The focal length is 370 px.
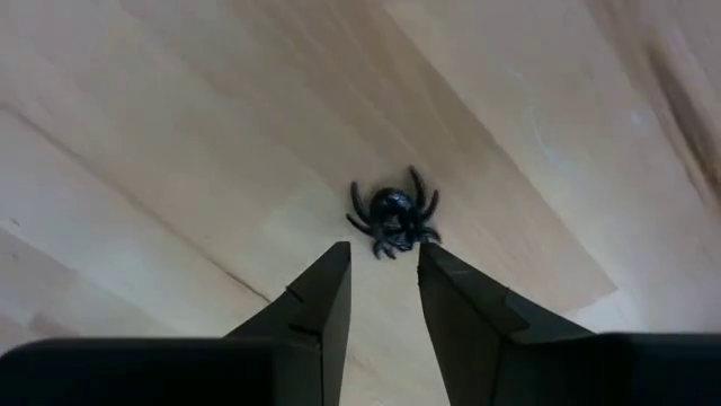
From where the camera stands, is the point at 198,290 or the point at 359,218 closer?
the point at 359,218

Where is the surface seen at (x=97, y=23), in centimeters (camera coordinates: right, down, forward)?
(-6.5, -4.5, 9.2)

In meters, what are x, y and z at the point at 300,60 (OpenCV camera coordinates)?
(-0.014, -0.036, 0.093)

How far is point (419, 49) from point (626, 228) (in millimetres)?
85

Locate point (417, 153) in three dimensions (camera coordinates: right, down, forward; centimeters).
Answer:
(1.7, -1.4, 10.4)

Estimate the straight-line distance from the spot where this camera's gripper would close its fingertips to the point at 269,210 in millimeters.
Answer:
42

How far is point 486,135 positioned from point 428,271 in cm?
4.0

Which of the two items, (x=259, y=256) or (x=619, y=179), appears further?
(x=259, y=256)

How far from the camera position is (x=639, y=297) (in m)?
0.126

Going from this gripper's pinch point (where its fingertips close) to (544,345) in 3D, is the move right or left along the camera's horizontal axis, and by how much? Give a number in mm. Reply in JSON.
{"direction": "right", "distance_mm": 16}

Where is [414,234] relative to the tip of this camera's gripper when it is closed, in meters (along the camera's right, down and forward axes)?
(0.007, -0.009, 0.006)

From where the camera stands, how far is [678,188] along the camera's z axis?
0.105 m

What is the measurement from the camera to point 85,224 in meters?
0.125

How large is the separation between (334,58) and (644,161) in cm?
9.0

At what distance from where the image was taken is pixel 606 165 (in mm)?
103

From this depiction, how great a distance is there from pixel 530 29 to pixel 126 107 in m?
0.108

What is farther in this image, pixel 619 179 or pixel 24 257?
pixel 24 257

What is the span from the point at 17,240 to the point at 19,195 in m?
0.022

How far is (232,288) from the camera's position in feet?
0.446

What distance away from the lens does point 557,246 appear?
11.8 centimetres

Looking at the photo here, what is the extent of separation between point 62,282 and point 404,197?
0.442ft

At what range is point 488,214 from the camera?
0.372 ft

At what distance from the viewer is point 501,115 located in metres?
0.097

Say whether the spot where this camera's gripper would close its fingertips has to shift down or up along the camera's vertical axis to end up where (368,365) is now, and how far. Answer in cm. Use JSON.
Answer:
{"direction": "down", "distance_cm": 5.0}

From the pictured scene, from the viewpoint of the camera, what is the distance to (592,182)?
0.347 ft
